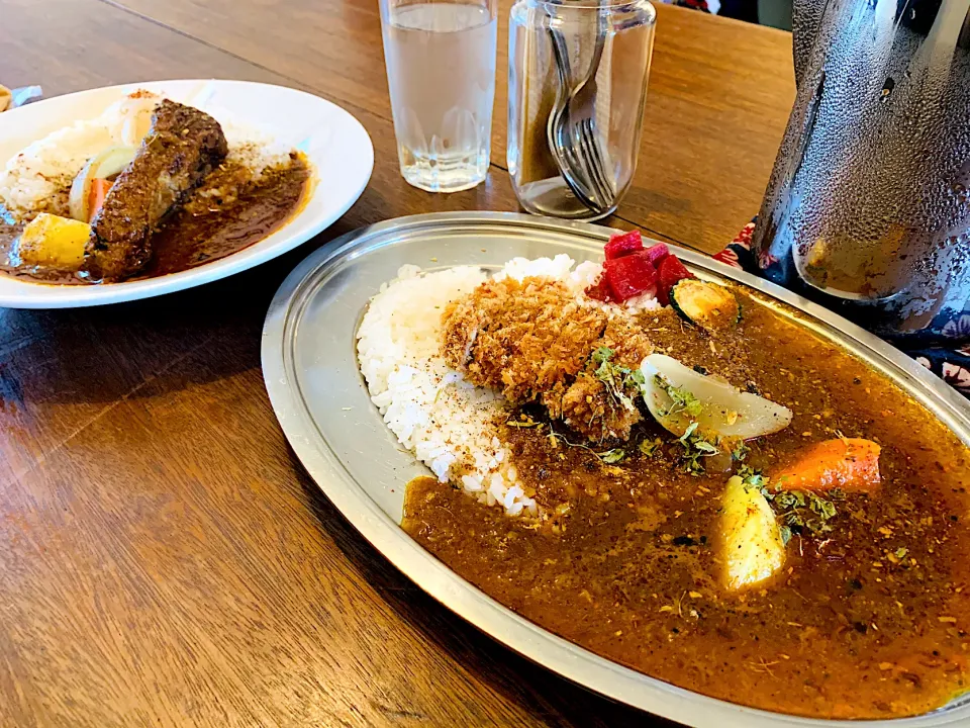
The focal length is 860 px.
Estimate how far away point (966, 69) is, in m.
0.366
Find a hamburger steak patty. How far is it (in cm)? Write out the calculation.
Location: (153, 188)
Opposite edges: (92, 279), (203, 113)
Apparent span = √((203 - 92)² + (279 - 113)²) = 200 px
True span ≈ 11.6 cm
Distance from the camera = focal length × true span / apparent span = 860 × 11.6 / 200 = 49.9 cm
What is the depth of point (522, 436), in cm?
39.7
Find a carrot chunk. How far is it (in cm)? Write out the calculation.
Location: (834, 467)
Opposite edges: (772, 478), (878, 460)
Apparent span = √((878 - 772)² + (478 - 460)²) = 108 px
True span ≈ 4.6 cm
Distance from the camera = focal length × true span / apparent span = 860 × 4.6 / 108 = 36.6 cm
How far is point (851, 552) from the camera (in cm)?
34.4
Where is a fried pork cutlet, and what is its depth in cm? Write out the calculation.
Location: (547, 353)
Opposite edges: (448, 306), (634, 393)
Apparent span = √((634 - 448)² + (393 - 306)²) = 205 px
True span ≈ 9.8 cm
Distance from the camera = focal length × true span / apparent span = 860 × 9.8 / 205 = 41.1 cm
